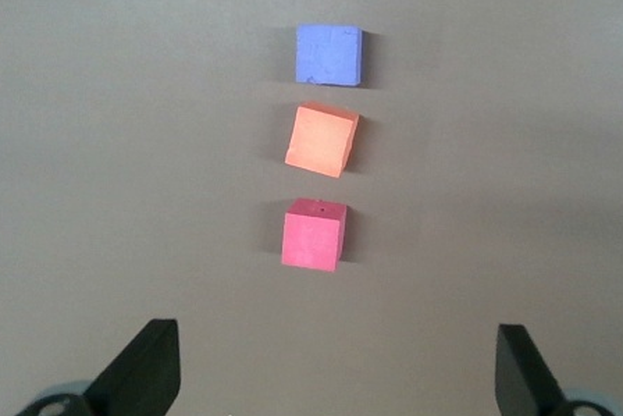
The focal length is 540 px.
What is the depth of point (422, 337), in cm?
65.4
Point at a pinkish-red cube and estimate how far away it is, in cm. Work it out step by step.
Location: (314, 235)
Opposite edges: (308, 267), (318, 200)
Span in the image = √((318 - 308)² + (267 - 200)²) = 68 px
True span ≈ 7.6 cm
Distance from the camera = focal length × true span / span in the image = 540 × 7.6 / 68 = 60.4 cm
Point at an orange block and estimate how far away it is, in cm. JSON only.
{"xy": [323, 141], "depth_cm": 56.4}
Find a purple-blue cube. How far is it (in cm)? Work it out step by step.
Location: (328, 53)
Opposite edges: (295, 54), (361, 56)
Span in the image = √((361 - 295)² + (56 - 54)²) = 66 px
True span ≈ 6.8 cm
Distance from the camera = focal length × true span / span in the image = 540 × 6.8 / 66 = 55.6 cm
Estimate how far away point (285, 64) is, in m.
0.609
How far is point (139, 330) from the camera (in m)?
0.680
